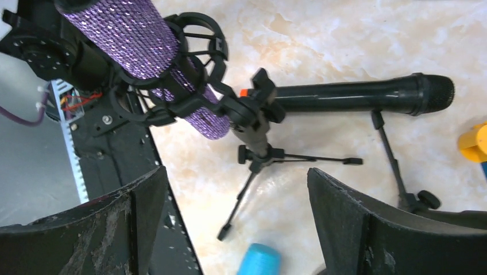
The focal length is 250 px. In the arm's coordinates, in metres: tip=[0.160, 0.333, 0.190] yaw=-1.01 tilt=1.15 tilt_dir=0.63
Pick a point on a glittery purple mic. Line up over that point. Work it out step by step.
Glittery purple mic: pixel (124, 25)
Spot straight below the gripper: (261, 193)
Offset right in the image ~ -0.052 m
Offset up in the image ~ 0.070 m
Image right, in the arm's axes = (cos(yaw), sin(yaw)) = (cos(-1.01), sin(-1.01)) = (0.532, -0.847)
Image up, in the arm's axes = (-sin(yaw), cos(yaw)) = (0.847, 0.532)
Move = offset right * image right + offset up * image up = -0.052 * (0.532, -0.847) + 0.070 * (0.847, 0.532) = (0.032, 0.081) m
Goal = tip + move = (0.160, 0.333) + (0.032, 0.081) = (0.192, 0.414) m
Distance to move = sqrt(0.032**2 + 0.081**2) = 0.087 m
Lined up already (within 0.02 m)? 0.087 >= 0.02, so no
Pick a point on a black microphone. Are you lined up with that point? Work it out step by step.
Black microphone: pixel (418, 94)
Spot straight below the gripper: (261, 193)
Offset right in the image ~ 0.178 m
Offset up in the image ~ 0.101 m
Image right, in the arm's axes = (cos(yaw), sin(yaw)) = (cos(-1.01), sin(-1.01)) = (0.532, -0.847)
Image up, in the arm's axes = (-sin(yaw), cos(yaw)) = (0.847, 0.532)
Move = offset right * image right + offset up * image up = 0.178 * (0.532, -0.847) + 0.101 * (0.847, 0.532) = (0.180, -0.097) m
Goal = tip + move = (0.160, 0.333) + (0.180, -0.097) = (0.340, 0.236) m
Distance to move = sqrt(0.180**2 + (-0.097)**2) = 0.204 m
Lined up (within 0.02 m)? 0.204 >= 0.02, so no
